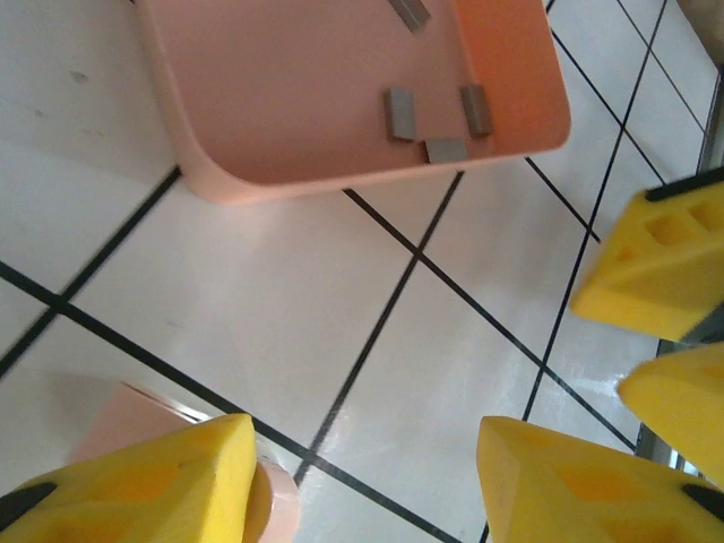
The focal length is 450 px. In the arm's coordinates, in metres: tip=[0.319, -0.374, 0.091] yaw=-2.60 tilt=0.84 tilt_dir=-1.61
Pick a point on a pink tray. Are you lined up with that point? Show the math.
Pink tray: pixel (283, 102)
Going straight down, the gripper lands at: (249, 408)
Error right in the picture ≈ 0.006 m
Error up in the picture ≈ 0.120 m
Picture right, in the arm's axes = (cos(yaw), sin(yaw)) = (cos(-2.60), sin(-2.60)) = (-0.857, -0.516)
Picture up, in the arm's axes = (-sin(yaw), cos(yaw)) = (0.516, -0.857)
Move = error right * picture right + error up * picture up = 0.006 * (-0.857, -0.516) + 0.120 * (0.516, -0.857) = (0.057, -0.106) m
New position = tip + move = (0.319, -0.374) + (0.057, -0.106) = (0.376, -0.480) m
Length of the move = sqrt(0.057^2 + (-0.106)^2) = 0.120 m
Lined up (within 0.02 m)? 0.120 >= 0.02, so no
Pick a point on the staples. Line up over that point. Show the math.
Staples: pixel (399, 113)
Going straight down, the gripper lands at: (249, 408)
Error right in the picture ≈ 0.061 m
Error up in the picture ≈ 0.130 m
Picture right, in the arm's axes = (cos(yaw), sin(yaw)) = (cos(-2.60), sin(-2.60)) = (-0.857, -0.516)
Picture up, in the arm's axes = (-sin(yaw), cos(yaw)) = (0.516, -0.857)
Move = error right * picture right + error up * picture up = 0.061 * (-0.857, -0.516) + 0.130 * (0.516, -0.857) = (0.015, -0.143) m
New position = tip + move = (0.319, -0.374) + (0.015, -0.143) = (0.334, -0.517) m
Length of the move = sqrt(0.015^2 + (-0.143)^2) = 0.144 m
Lined up before the move (within 0.02 m)? 0.144 >= 0.02, so no
